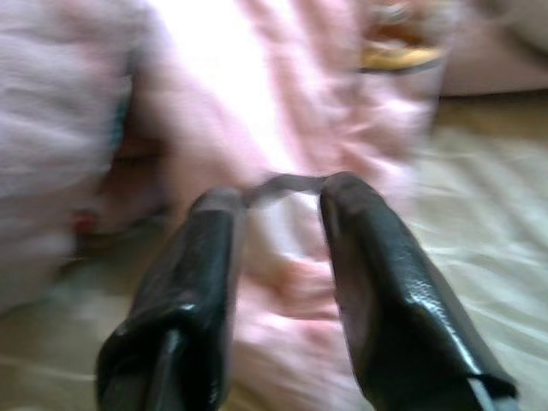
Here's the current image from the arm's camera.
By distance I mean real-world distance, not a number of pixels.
Work out how far the point at (223, 233) is from the point at (432, 37).
Answer: My estimate is 9.8 inches.
what is distance of the point at (32, 187) to the camera
Answer: The point at (32, 187) sits about 7.1 inches away.
Is the point at (468, 203) further back in the scene than the point at (223, 233)?
Answer: Yep.
From this vantage point, how far off is the point at (448, 160)?
Answer: 10.3 inches.
From where the camera sits, does the point at (432, 37) lie nearer than the point at (225, 276)?
Answer: Nope.
What is the distance between the camera and the point at (340, 85)?
Answer: Roughly 10.3 inches.
